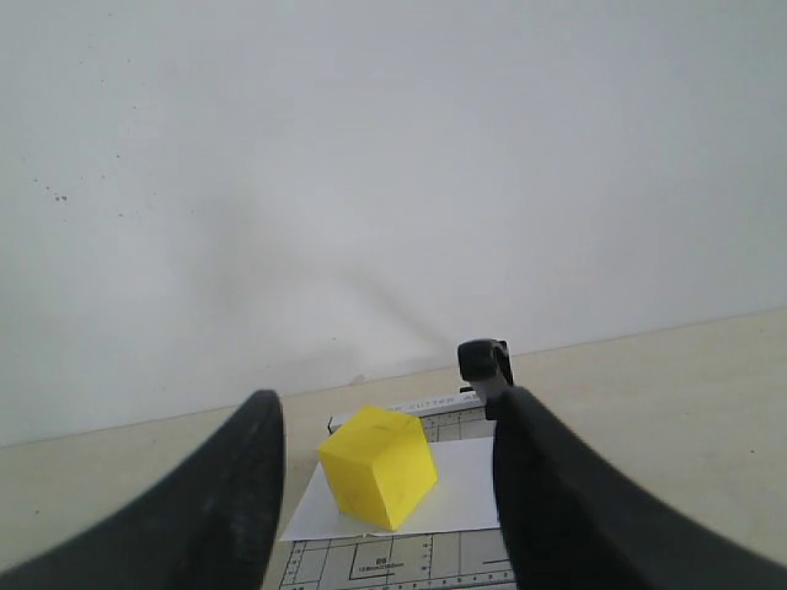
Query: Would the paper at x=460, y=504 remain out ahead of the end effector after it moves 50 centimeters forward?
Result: no
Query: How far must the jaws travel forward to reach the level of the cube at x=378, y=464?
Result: 26 centimeters
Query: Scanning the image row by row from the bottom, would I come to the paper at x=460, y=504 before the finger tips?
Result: yes
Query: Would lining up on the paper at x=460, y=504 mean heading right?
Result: yes
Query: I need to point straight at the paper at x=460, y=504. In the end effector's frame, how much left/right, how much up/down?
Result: right 6 centimeters, then down 26 centimeters
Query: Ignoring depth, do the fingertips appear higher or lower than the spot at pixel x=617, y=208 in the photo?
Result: lower
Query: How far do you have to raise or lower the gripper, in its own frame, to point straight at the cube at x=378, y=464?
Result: down 22 centimeters
